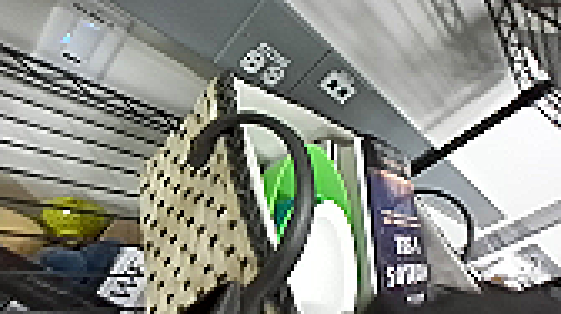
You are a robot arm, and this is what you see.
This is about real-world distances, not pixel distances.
[request] Point (x=15, y=158) is how far from point (x=455, y=115)? Reply in plain English.
[reply] 915 millimetres
[request] Where along the depth axis is point (x=455, y=115), counting from the camera? Reply in plain English.
[reply] That's 714 millimetres.
[request] Which one's nearer, point (x=492, y=232) or point (x=535, y=85)? Reply in plain English.
[reply] Point (x=535, y=85), it seems.
[request] Which object lies further away from the lens, point (x=28, y=158) or point (x=125, y=178)? Reply in plain English.
[reply] Point (x=125, y=178) is further away.
[request] Point (x=382, y=55) is how far from the camera? Reply in plain English.
[reply] 535 millimetres.
[request] Based on this photo, what's the distance between point (x=28, y=158) and point (x=382, y=55)? Reply in plain English.
[reply] roughly 658 millimetres
[request] How far from the camera would you say point (x=15, y=158) is? Reply in plain English.
[reply] 523 millimetres, roughly.
